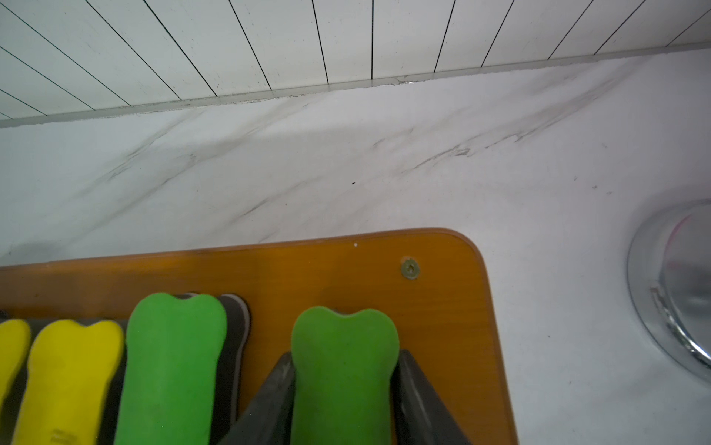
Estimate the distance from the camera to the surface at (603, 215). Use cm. 24.1 cm
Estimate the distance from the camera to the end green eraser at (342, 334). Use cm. 8.7 cm
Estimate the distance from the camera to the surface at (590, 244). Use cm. 23.6 cm
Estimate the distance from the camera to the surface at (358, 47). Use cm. 29.2 cm
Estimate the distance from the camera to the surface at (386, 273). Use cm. 10.7 cm
